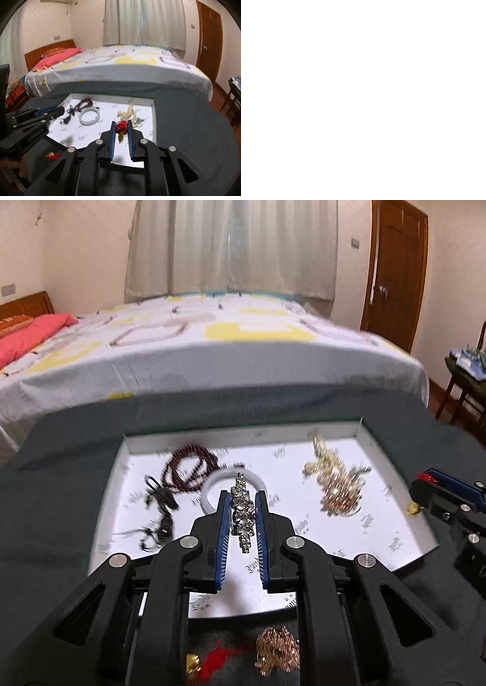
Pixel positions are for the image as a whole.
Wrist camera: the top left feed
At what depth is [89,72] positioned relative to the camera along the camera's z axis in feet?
1.731

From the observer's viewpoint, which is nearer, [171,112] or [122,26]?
[171,112]

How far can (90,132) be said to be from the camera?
9.09 inches

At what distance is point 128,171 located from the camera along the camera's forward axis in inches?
5.83

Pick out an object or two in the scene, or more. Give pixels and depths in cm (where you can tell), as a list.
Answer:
- red knot ornament [121,127]: 12.0 cm
- white bangle [89,116]
- door [209,42]
- dark grey cloth [188,120]: 23.6 cm

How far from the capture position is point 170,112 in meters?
0.275

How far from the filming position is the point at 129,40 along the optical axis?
1.481 metres

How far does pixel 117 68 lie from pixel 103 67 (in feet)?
0.268

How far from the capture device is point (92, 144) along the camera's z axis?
0.071 meters

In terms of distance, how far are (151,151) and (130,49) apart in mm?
1303

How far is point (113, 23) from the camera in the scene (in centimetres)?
130.9

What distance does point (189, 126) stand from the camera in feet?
0.718

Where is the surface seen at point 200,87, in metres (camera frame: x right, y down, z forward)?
(0.457, -0.078, 0.391)

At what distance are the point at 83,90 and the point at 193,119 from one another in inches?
19.41

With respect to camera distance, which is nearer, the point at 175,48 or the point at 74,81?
the point at 74,81

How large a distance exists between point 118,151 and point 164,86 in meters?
0.366

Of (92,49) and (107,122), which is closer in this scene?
(107,122)

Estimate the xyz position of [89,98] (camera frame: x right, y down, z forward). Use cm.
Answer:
(-12.1, -1.0, 33.4)
